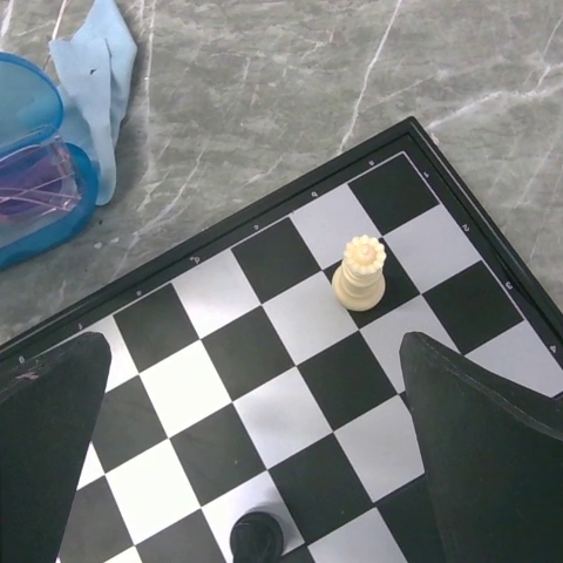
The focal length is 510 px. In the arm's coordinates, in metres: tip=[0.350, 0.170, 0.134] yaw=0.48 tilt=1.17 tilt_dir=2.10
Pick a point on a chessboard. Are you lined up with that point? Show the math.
Chessboard: pixel (285, 311)
Where the gripper would land if it went straight down: (287, 379)
Error right in the picture ≈ -0.001 m
Error up in the picture ≈ 0.033 m
Picture right, in the arm's axes = (cos(yaw), sin(yaw)) = (cos(0.48), sin(0.48)) = (0.887, 0.462)
Picture up, in the arm's axes = (-sin(yaw), cos(yaw)) = (-0.462, 0.887)
Move = error right * picture right + error up * picture up = -0.001 * (0.887, 0.462) + 0.033 * (-0.462, 0.887) = (-0.016, 0.029) m
Goal = tip + move = (0.350, 0.170) + (-0.016, 0.029) = (0.334, 0.199) m
Length of the move = sqrt((-0.016)^2 + 0.029^2) = 0.033 m
Lined up (within 0.02 m)? 0.033 >= 0.02, so no
